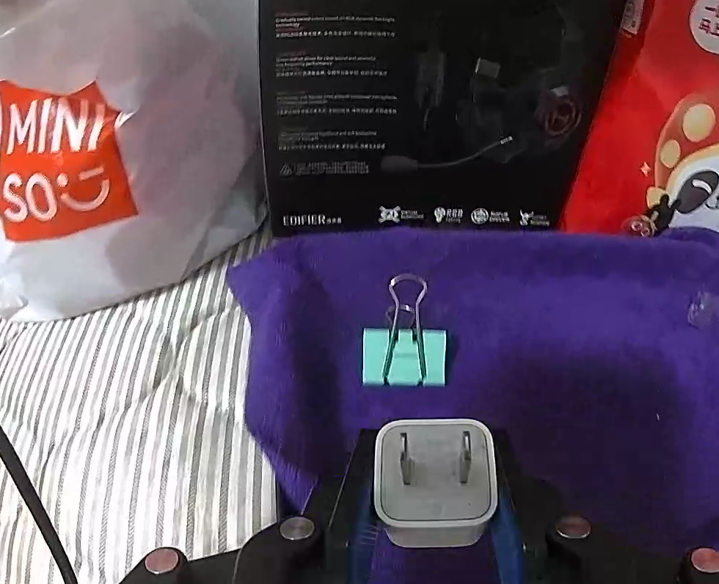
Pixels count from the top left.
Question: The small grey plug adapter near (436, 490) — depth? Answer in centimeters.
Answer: 8.6 centimeters

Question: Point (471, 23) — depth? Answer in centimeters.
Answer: 20.8 centimeters

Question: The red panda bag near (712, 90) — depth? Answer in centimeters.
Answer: 20.5 centimeters

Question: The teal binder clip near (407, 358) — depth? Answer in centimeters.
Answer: 21.6 centimeters

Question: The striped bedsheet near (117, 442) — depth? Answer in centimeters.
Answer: 20.1 centimeters

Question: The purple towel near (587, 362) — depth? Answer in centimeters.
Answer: 22.7 centimeters

